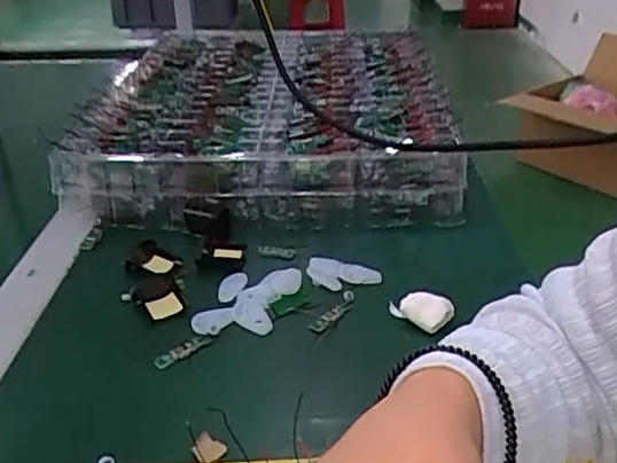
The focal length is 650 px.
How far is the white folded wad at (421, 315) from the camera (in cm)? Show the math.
Opposite edges: (391, 301), (443, 327)
Physical span: about 4.4 cm
Span in the image = sqrt((443 - 391)^2 + (327 - 301)^2) = 58 px
Depth = focal length * physical span / span in the image = 650 * 4.4 / 58 = 49.3 cm
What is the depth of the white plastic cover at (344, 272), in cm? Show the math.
Opposite edges: (307, 266), (381, 282)
Physical span: about 6.5 cm
Span in the image = sqrt((381 - 307)^2 + (282 - 266)^2) = 76 px
Depth = focal length * physical span / span in the image = 650 * 6.5 / 76 = 55.6 cm
